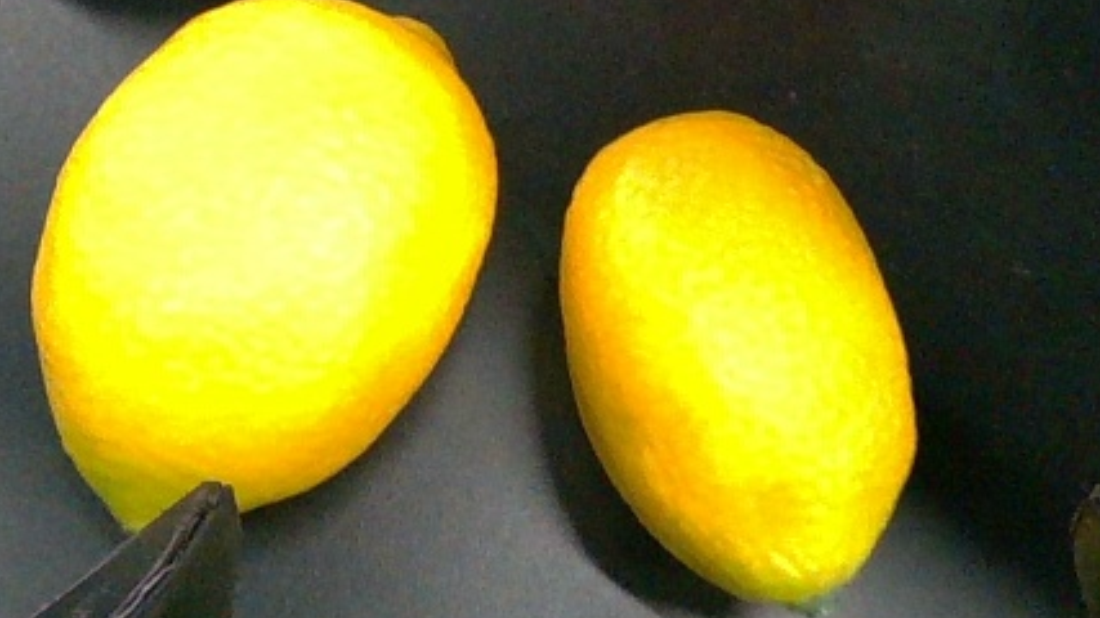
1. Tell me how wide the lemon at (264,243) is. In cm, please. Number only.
7
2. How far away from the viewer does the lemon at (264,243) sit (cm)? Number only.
14
